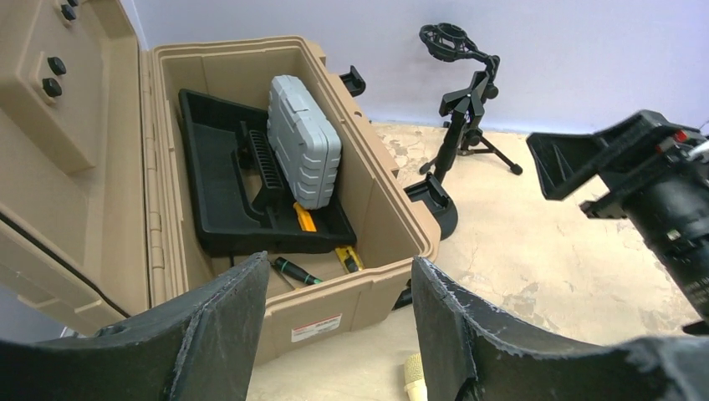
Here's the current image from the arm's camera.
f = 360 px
Determine if the grey box at (303,140) is positioned left of the end effector.
Answer:
Yes
After a 400mm push forward along its pointing axis, is the end effector still shy of the grey box at (303,140)?
Answer:
No
